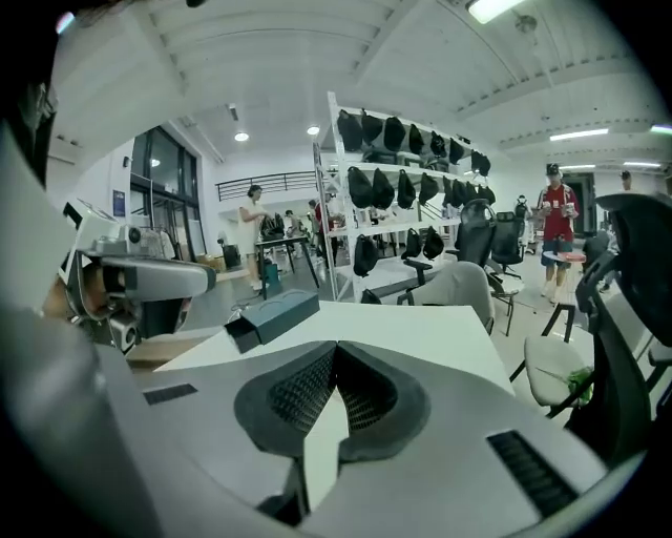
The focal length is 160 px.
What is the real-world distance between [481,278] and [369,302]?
0.68m

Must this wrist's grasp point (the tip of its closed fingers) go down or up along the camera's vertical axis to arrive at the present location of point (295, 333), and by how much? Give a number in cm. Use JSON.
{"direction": "down", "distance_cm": 16.0}

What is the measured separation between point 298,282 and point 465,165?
2850 millimetres

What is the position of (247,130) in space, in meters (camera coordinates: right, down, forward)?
(-3.013, -4.511, 4.000)

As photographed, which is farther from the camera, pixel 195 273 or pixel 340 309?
pixel 340 309

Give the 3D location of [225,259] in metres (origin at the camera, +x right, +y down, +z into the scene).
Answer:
(-4.020, -0.197, 5.063)

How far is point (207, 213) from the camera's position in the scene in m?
4.79

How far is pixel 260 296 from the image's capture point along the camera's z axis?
6.892ft

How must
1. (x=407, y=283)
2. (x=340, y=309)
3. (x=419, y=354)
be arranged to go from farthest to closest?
1. (x=407, y=283)
2. (x=340, y=309)
3. (x=419, y=354)

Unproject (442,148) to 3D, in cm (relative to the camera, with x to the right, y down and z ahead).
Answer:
(91.4, -99.9, 104.1)

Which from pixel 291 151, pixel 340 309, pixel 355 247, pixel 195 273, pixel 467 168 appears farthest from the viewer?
pixel 291 151

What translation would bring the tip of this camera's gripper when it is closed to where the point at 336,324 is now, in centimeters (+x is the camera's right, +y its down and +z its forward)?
(0.7, 13.8, 38.5)

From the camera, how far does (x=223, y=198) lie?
535.5cm

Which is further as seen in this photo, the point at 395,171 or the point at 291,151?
the point at 291,151

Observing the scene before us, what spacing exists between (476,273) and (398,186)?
0.74 metres

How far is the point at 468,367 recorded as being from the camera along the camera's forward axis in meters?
0.24

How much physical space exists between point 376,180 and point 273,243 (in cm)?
139.6

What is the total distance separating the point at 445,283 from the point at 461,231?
1.053 feet

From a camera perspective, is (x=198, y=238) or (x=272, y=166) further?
(x=272, y=166)

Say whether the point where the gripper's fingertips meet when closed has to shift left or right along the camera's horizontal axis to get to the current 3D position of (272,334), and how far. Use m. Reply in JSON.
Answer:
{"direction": "left", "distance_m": 0.183}

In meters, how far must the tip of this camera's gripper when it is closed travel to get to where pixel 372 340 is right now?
0.34

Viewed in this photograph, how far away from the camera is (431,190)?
1.02 metres

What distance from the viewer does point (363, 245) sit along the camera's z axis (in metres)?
0.95

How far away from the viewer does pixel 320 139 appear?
47.70 inches

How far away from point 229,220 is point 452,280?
7.31 m

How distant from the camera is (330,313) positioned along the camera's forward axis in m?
0.56

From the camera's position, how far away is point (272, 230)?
2081 mm
